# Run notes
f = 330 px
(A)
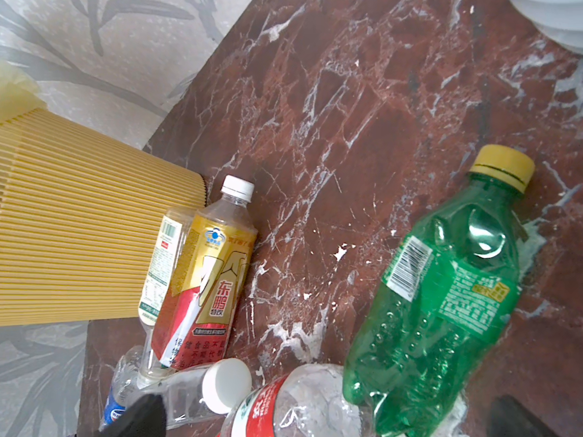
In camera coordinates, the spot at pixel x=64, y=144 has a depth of 35.9 centimeters.
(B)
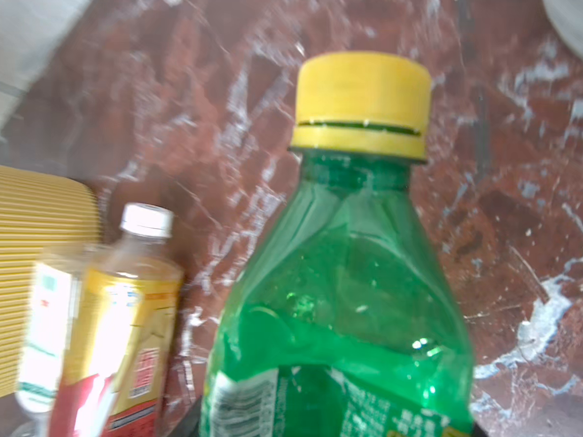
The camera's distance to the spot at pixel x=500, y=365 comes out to 15.4 centimeters.
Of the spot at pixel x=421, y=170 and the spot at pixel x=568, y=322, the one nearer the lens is the spot at pixel x=568, y=322.
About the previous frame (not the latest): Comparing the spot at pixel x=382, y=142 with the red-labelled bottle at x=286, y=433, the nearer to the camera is the red-labelled bottle at x=286, y=433.
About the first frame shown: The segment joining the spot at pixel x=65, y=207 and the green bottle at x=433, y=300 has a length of 35.9 centimeters.
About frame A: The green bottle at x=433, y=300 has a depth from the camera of 18.0 centimeters.
